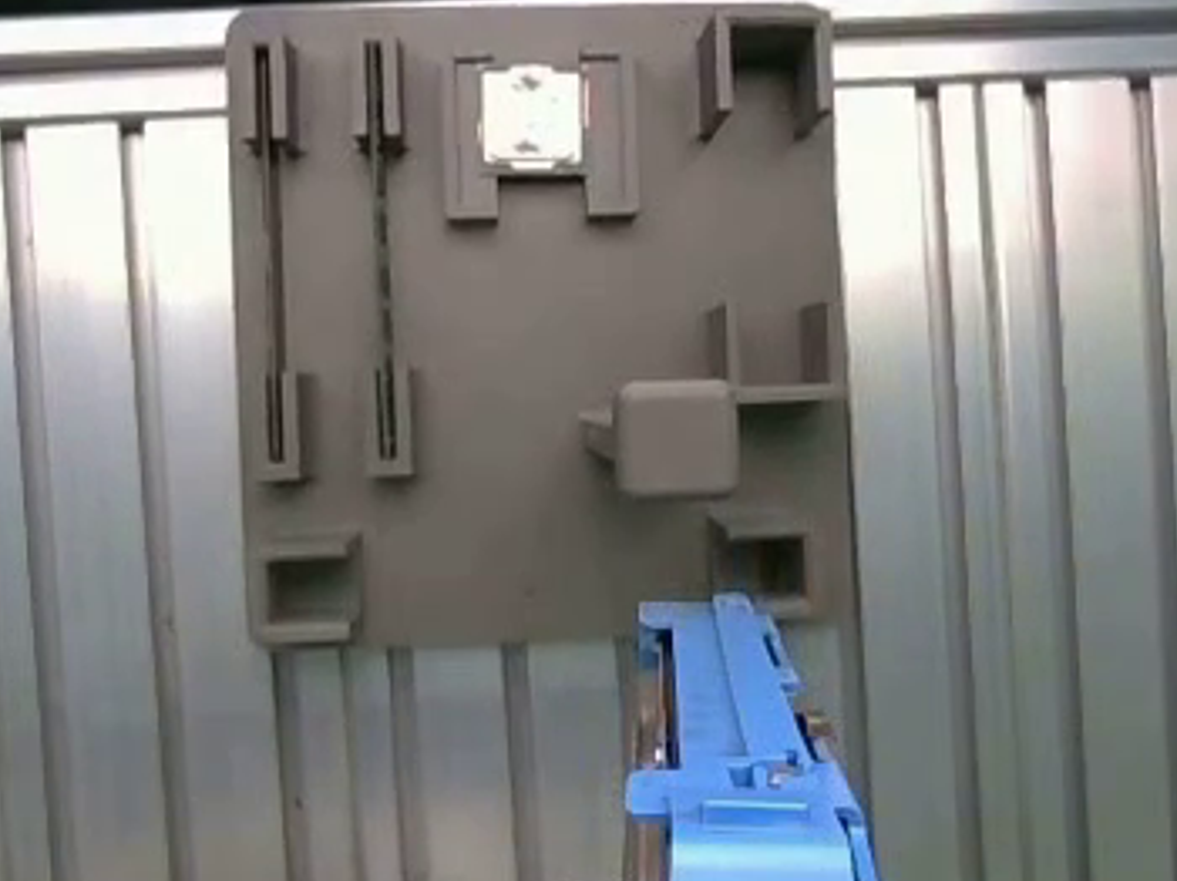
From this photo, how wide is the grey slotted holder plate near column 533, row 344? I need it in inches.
approximately 8.0 in
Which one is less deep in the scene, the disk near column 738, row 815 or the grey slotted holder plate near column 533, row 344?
the disk
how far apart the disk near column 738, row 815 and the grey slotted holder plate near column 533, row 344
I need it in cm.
approximately 34.3 cm
